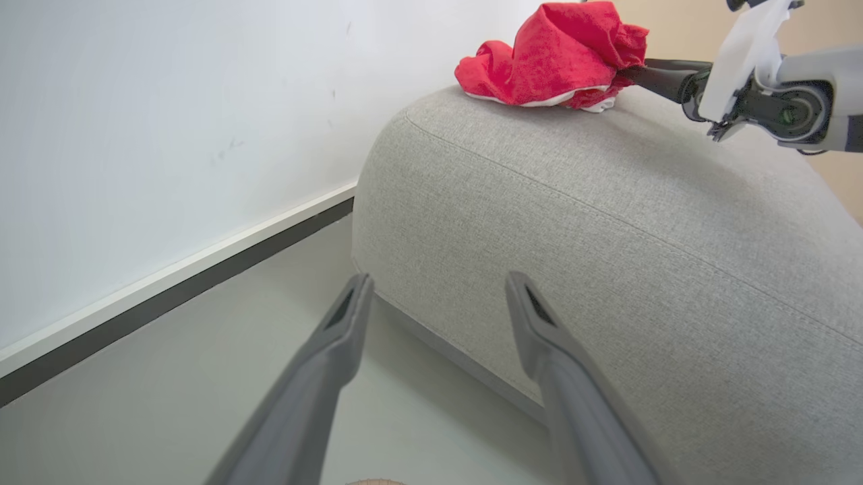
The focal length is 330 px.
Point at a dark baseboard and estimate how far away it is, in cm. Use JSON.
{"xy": [106, 331], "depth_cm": 40.8}
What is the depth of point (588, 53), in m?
0.296
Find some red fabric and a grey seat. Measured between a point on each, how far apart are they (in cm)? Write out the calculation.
Red fabric: pixel (576, 44), depth ~ 29.2 cm
Grey seat: pixel (681, 236), depth ~ 25.6 cm
Difference across the image ~ 18.9 cm
Depth difference = 29.2 - 25.6 = 3.6 cm
Total distance = sqrt(difference across the image**2 + depth difference**2) = sqrt(18.9**2 + 3.6**2) = 19.2 cm
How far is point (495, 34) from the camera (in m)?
0.859
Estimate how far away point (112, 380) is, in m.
0.391
